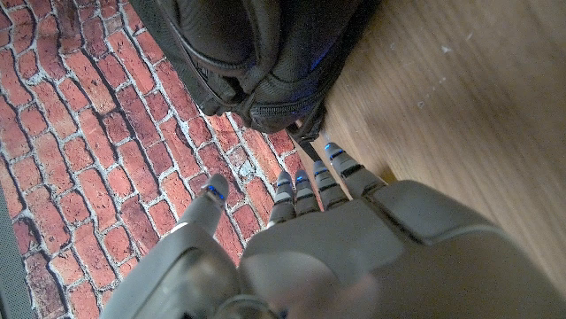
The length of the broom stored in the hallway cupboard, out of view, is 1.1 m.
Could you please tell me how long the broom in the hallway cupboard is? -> 1.1 m
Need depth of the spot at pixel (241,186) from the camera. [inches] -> approximately 23.7 inches
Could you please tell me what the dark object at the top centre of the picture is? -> A black backpack or bag
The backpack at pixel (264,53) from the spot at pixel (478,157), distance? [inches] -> approximately 5.6 inches
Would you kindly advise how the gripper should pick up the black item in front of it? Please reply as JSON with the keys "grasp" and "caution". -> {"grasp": "close the fingers gently around a sturdy strap or handle", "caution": "lift slowly, as the contents may shift, and avoid pulling on the zips"}
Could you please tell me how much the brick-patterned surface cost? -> I'm afraid the photo doesn't show what the brick-patterned surface cost.
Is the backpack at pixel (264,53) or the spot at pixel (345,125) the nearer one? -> the backpack at pixel (264,53)
